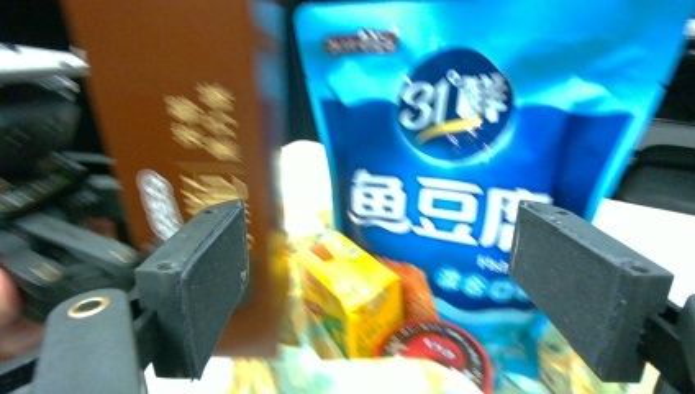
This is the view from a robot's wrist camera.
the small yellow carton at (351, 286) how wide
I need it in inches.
3.3 in
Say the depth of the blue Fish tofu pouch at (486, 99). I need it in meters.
0.193 m
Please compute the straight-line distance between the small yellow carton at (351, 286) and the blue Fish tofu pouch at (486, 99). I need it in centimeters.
13.1 cm
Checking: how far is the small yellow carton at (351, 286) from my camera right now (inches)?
8.4 in
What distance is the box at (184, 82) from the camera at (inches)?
4.4 in
